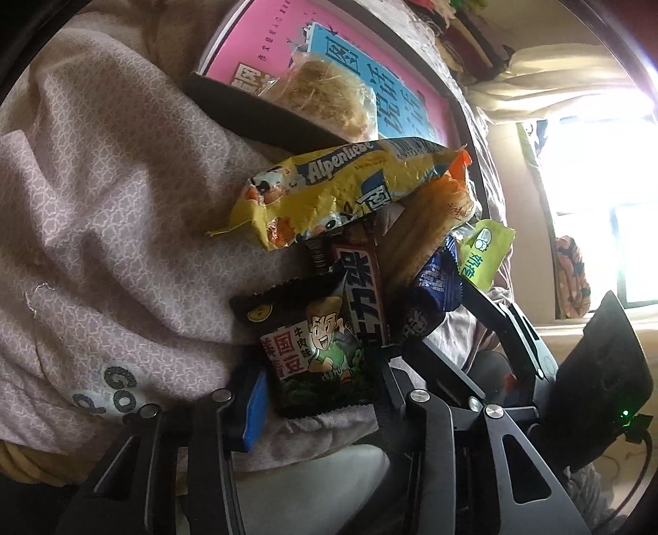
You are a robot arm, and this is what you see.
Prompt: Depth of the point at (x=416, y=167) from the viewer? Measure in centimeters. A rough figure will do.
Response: ~9 cm.

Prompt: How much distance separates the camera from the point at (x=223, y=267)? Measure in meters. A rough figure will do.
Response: ~0.09 m.

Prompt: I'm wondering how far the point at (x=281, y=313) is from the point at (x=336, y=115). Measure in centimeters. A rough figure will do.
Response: ~10 cm.

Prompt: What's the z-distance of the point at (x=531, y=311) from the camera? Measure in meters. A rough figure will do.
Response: ~1.25 m.

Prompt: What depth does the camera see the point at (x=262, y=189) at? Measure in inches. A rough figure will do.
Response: ~3 in.

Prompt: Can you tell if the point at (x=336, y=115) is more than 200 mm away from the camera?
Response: No.

